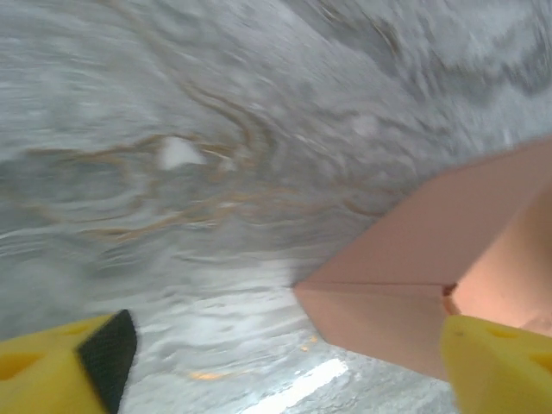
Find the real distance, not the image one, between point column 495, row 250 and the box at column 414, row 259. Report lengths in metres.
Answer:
0.031
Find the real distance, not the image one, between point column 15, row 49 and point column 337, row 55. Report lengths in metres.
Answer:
0.189
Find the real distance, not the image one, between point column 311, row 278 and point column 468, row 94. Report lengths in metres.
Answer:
0.235
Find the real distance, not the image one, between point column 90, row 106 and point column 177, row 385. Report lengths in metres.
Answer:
0.141
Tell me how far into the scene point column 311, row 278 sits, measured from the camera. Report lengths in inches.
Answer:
7.6
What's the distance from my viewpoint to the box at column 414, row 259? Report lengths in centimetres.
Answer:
13.8
